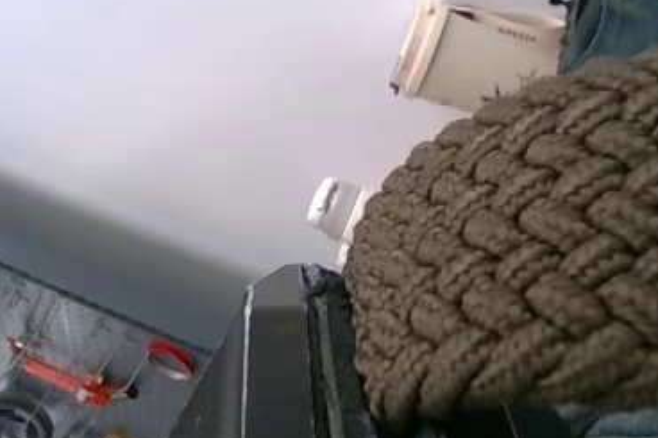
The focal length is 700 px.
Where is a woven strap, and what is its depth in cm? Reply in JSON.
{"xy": [648, 231], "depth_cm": 5.9}
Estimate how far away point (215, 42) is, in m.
0.835
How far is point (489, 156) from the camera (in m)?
0.067
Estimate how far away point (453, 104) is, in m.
0.746
